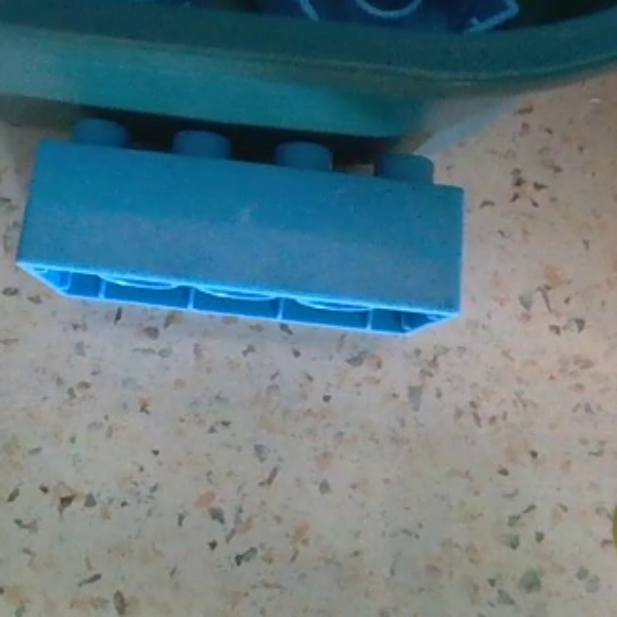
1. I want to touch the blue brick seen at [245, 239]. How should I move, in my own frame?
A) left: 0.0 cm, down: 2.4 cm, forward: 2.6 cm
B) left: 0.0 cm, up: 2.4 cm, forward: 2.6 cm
B
